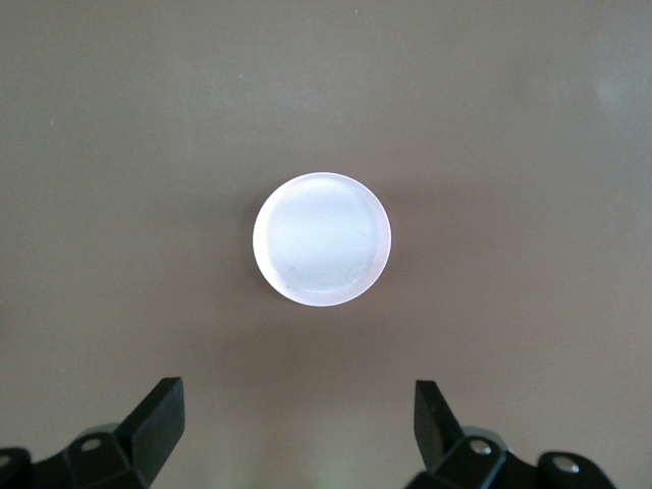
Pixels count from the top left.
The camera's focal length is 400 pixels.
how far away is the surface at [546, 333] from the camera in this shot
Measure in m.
0.606 metres

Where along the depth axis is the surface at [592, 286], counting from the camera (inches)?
23.3 inches

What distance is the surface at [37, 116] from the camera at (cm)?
48.0 centimetres

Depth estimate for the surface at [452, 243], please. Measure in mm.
559 millimetres

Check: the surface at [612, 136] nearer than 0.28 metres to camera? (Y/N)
N

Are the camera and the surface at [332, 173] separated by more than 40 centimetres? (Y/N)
Y

